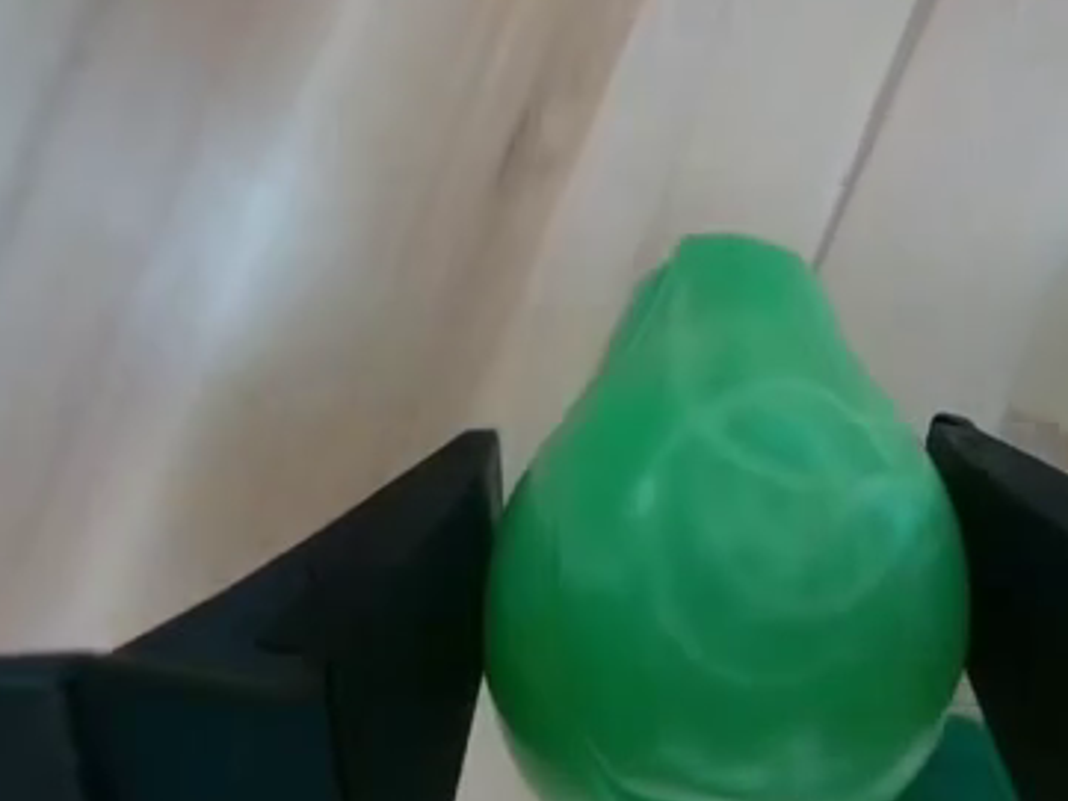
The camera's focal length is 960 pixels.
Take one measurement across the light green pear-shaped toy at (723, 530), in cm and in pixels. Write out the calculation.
Physical span ~ 3.9 cm
Endpoints: (501, 530), (957, 530)
Span in pixels = 957 - 501 = 456 px
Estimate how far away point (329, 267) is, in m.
0.152
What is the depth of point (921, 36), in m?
0.167
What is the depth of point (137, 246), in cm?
14.7
